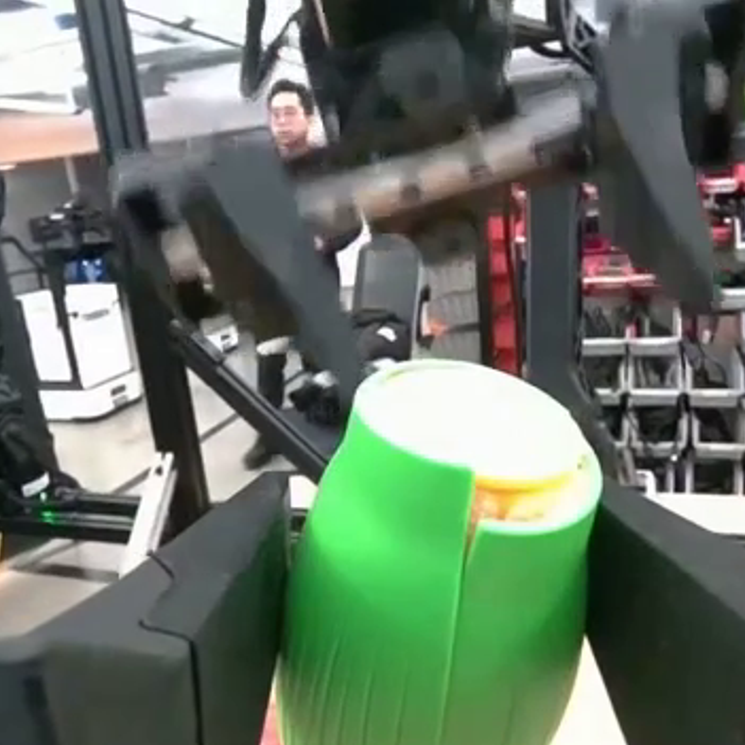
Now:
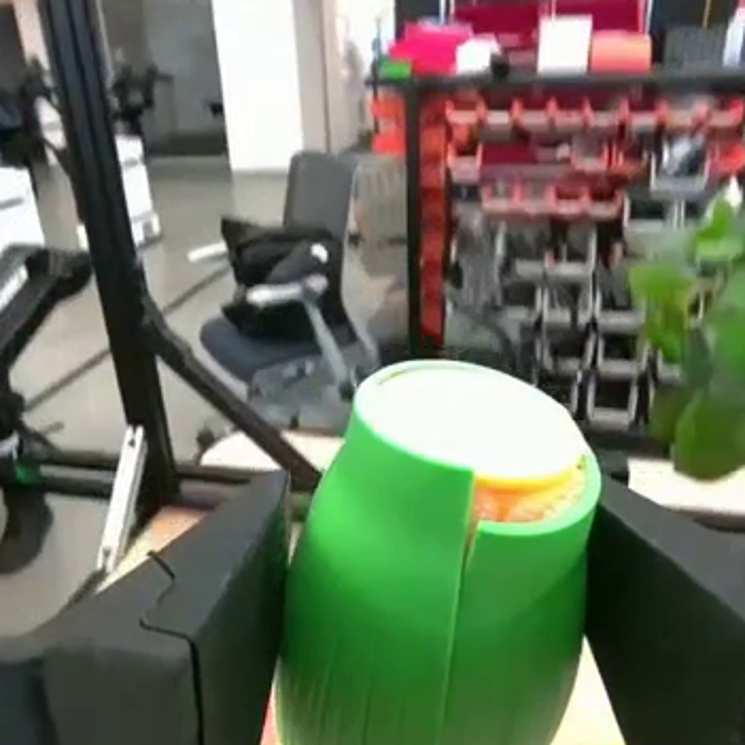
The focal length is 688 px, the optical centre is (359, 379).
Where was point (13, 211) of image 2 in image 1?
[99, 321]
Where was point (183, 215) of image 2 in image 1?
hidden
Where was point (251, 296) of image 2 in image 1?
[318, 378]
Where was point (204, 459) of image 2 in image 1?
hidden
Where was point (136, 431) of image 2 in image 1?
[165, 458]
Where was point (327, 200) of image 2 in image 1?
[397, 288]
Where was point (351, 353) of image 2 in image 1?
hidden
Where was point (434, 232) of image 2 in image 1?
[506, 319]
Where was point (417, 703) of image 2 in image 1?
moved
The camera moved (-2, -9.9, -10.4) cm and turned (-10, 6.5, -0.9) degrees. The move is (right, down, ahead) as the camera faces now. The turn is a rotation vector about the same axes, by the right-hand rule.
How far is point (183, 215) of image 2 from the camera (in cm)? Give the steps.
In image 1: hidden, so can't triangulate
Depth ≈ 492.9 cm
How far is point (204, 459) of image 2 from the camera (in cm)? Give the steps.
In image 1: hidden, so can't triangulate
Depth ≈ 84.8 cm
